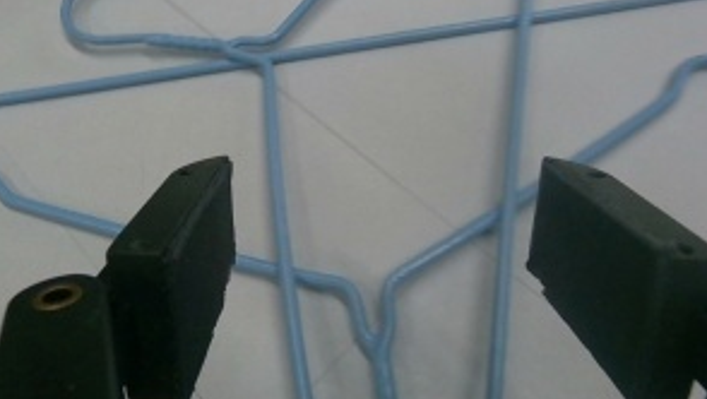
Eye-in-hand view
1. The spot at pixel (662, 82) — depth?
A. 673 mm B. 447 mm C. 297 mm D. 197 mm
D. 197 mm
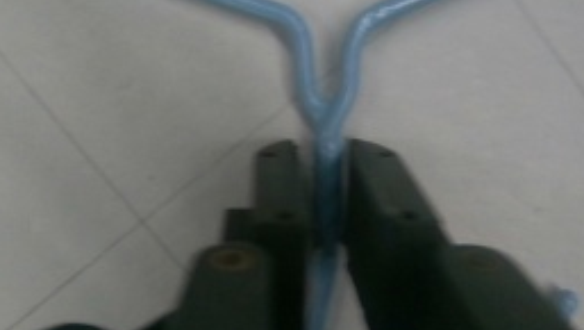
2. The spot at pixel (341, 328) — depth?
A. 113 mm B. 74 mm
A. 113 mm
